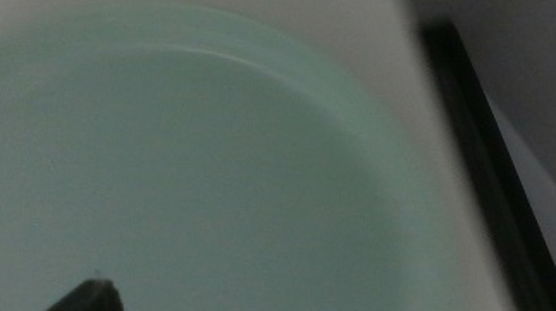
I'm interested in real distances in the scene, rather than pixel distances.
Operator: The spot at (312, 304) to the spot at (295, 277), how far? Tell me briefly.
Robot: Straight line: 1.0 cm.
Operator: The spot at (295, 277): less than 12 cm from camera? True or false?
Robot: False.
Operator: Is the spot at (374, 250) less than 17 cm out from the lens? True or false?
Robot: False.
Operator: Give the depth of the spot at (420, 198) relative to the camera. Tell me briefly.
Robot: Approximately 23.1 cm.
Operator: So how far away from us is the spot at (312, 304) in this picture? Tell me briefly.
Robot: 23.8 cm or so.
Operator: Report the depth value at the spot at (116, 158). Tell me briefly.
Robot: Roughly 24.4 cm.
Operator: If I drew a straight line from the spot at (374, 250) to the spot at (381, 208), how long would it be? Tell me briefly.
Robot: My estimate is 1.3 cm.
